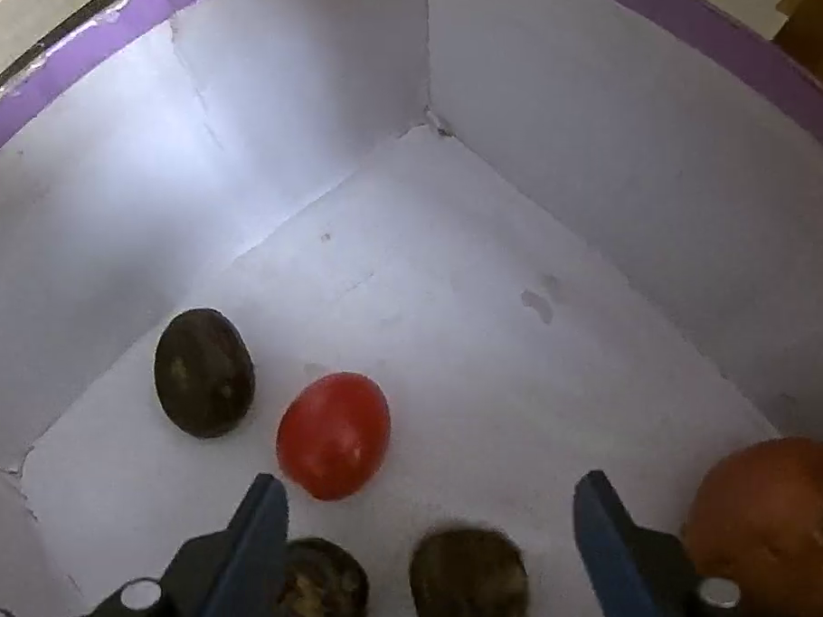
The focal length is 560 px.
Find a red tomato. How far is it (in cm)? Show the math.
Position in the image: (335, 434)
Endpoints: (296, 398), (376, 470)
Size in the image = sqrt((376 - 296)^2 + (470 - 398)^2) = 108 px
Real size: about 3.4 cm
Distance = focal length * real size / size in the image = 560 * 3.4 / 108 = 17.6 cm
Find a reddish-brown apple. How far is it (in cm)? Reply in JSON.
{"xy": [782, 526], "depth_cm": 12.7}
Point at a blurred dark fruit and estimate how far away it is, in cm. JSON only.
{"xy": [468, 594], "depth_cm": 15.1}
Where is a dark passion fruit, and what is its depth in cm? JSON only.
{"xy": [202, 371], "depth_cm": 16.9}
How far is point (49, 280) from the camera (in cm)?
14.7
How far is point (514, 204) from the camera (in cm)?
22.2
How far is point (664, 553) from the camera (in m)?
0.086
